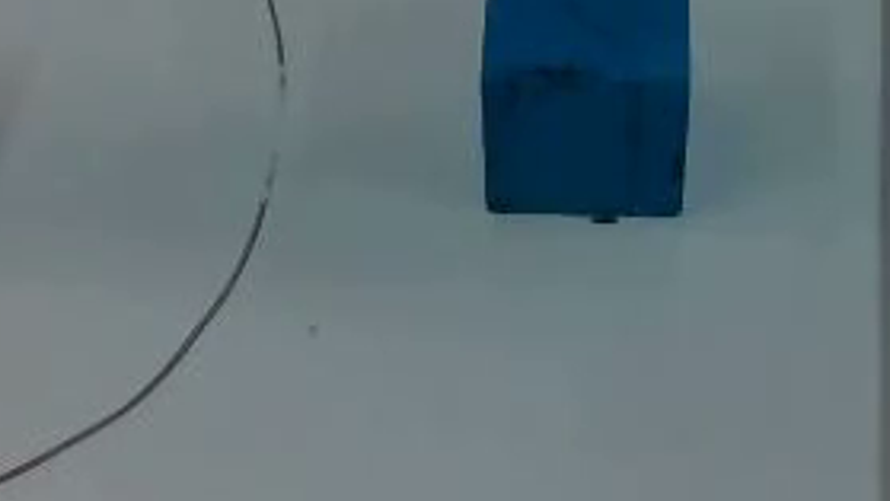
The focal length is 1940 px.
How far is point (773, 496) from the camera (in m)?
0.430
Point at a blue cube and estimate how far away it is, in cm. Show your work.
Pixel: (588, 11)
Edges: (483, 76), (687, 76)
Apparent span = 687 - 483 = 204 px
Actual span ≈ 4.7 cm
Depth = focal length * actual span / apparent span = 1940 * 4.7 / 204 = 44.7 cm
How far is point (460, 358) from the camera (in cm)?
45.6
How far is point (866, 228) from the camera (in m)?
0.480
